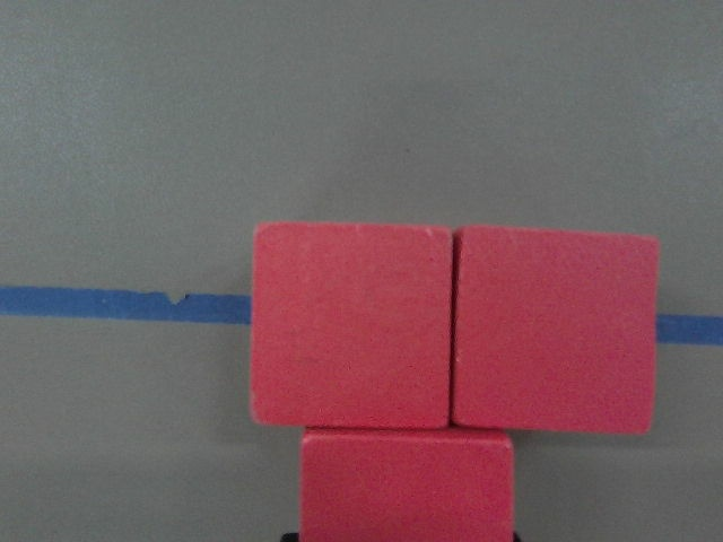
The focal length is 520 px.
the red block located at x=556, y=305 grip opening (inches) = 2.0
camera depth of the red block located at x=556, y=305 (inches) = 5.2
